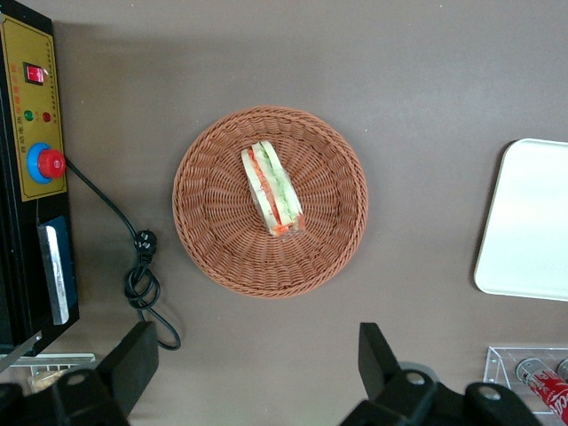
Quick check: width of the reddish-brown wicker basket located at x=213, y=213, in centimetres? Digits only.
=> 29.2
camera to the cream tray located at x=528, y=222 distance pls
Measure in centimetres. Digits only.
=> 57.3
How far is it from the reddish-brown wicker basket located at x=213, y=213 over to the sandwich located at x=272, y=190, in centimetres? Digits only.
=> 14.0
